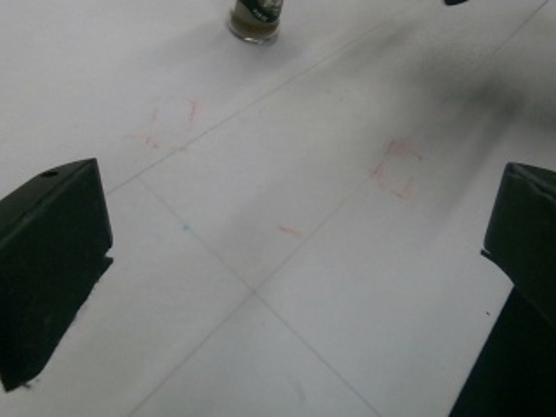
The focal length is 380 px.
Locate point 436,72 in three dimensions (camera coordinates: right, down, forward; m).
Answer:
(0.139, -0.119, 0.329)

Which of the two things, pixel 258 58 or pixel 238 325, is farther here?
pixel 258 58

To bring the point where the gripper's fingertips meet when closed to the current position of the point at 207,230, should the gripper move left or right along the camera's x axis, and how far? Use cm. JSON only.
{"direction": "left", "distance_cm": 4.2}

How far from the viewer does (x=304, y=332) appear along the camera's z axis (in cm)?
18.7

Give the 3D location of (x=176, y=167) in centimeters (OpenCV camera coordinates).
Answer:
(-5.9, -2.4, 21.9)

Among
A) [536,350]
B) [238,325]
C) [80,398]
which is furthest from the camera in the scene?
[536,350]

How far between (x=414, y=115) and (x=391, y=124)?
0.025 m

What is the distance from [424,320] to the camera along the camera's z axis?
0.205 metres

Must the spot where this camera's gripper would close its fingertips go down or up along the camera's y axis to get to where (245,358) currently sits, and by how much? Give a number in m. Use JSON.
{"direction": "down", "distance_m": 0.074}

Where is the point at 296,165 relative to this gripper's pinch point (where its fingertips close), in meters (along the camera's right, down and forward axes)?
(0.008, -0.022, 0.132)

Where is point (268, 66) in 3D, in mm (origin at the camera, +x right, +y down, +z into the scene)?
(-7, -106, 283)

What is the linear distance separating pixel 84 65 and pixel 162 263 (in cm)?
15.0

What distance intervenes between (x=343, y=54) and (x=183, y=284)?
22.9cm

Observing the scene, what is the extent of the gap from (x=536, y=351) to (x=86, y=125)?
28.7 cm

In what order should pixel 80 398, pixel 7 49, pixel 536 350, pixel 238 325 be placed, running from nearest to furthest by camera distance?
pixel 80 398
pixel 238 325
pixel 536 350
pixel 7 49

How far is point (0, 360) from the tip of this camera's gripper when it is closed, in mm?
74

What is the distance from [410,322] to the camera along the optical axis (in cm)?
20.3

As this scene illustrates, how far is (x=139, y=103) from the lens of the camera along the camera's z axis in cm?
23.8

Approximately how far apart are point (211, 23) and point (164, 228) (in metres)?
0.183

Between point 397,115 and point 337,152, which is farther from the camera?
point 397,115

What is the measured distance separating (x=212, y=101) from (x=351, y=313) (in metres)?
0.161

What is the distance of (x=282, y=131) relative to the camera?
252mm

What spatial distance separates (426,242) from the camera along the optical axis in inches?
9.16

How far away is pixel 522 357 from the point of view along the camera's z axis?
205mm

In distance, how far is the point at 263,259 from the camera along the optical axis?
0.202 meters

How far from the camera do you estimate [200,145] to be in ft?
0.760
